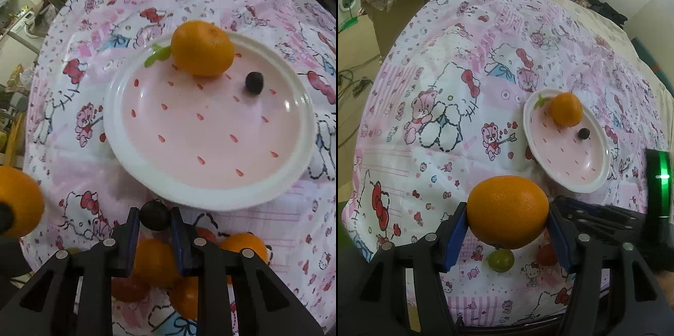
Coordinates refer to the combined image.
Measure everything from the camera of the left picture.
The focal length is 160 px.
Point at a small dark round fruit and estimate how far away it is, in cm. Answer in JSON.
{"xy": [154, 216], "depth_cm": 11.6}
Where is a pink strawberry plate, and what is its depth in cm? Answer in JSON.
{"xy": [209, 195], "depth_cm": 10.0}
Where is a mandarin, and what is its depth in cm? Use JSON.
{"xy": [203, 48], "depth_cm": 10.3}
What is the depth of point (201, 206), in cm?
9.5
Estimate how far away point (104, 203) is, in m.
0.148
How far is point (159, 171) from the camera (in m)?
0.118
